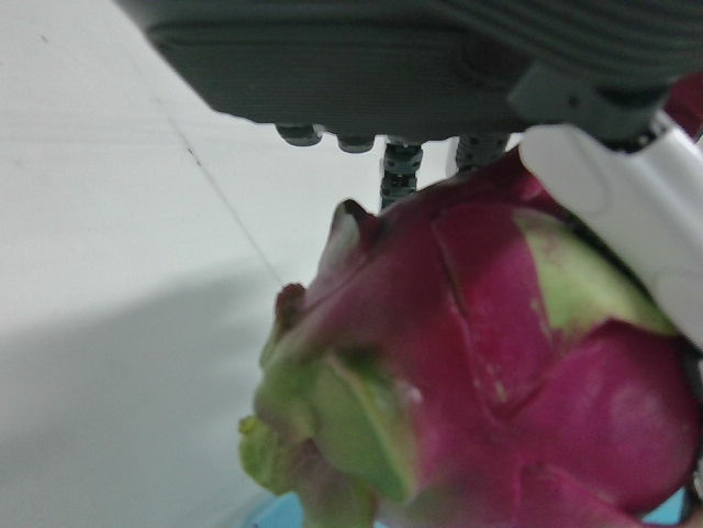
> Which has more distance from the camera: the spot at pixel 404,471 or the spot at pixel 41,222?
The spot at pixel 41,222
> For this image, determine the depth of the spot at pixel 560,310.
8.0 cm
> Work out how far the spot at pixel 527,427 is from the camera's viewpoint.
7.7 cm
> Give me the direct distance from the spot at pixel 141,332 to the spot at pixel 616,426.
26.1 cm
> the depth at the spot at pixel 141,332?
28.4 cm
> Can you tell how far the spot at pixel 616,426 is from the camera?
7.9 cm
> How far do you reckon the spot at pixel 560,310 is from the spot at pixel 527,427?
1.9 cm
